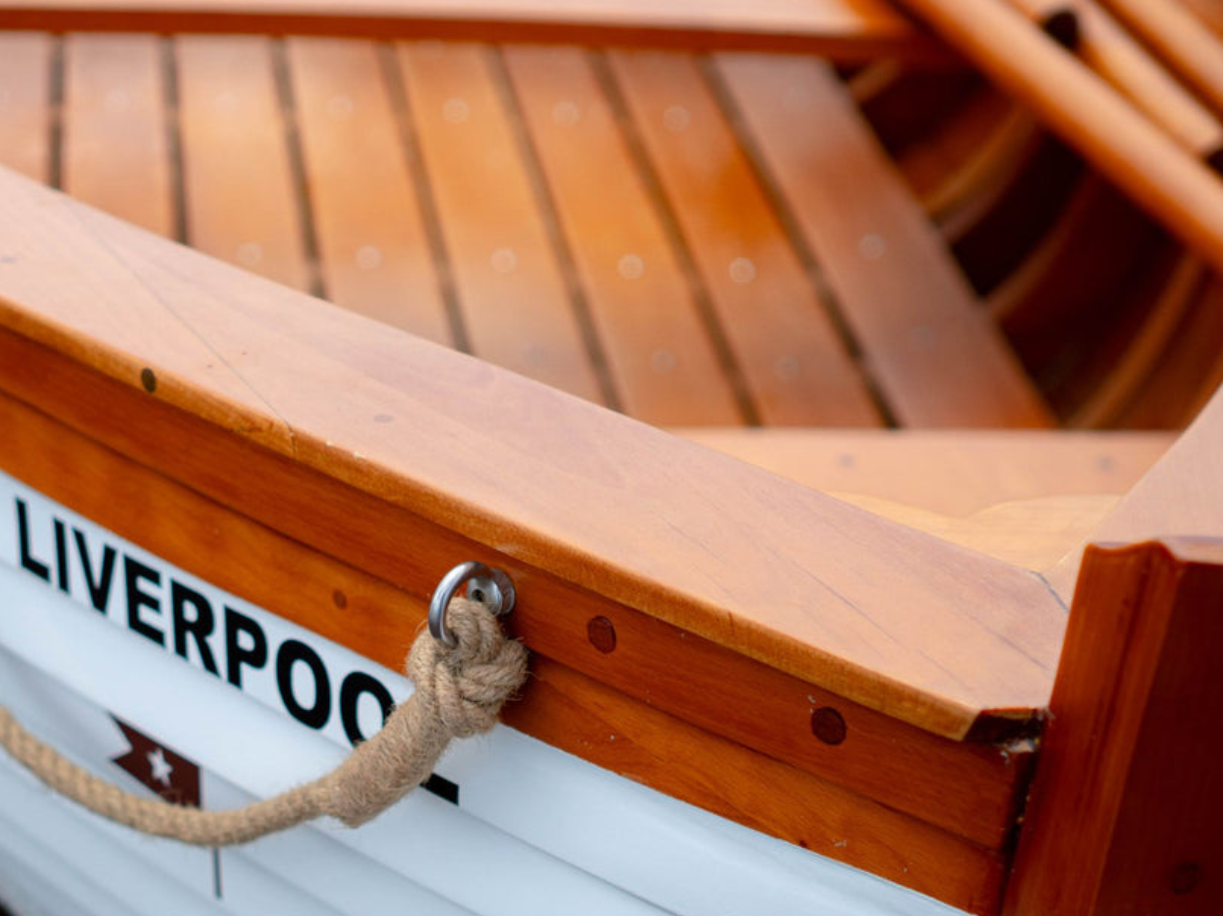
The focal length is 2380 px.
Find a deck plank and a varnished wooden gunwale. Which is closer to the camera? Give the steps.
Deck plank: at (619, 247), depth ≈ 180.6 cm
Varnished wooden gunwale: at (378, 557), depth ≈ 114.2 cm
Depths: 114.2 < 180.6
Closer: varnished wooden gunwale
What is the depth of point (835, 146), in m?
1.966
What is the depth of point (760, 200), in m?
1.884
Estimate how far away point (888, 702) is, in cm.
100.3
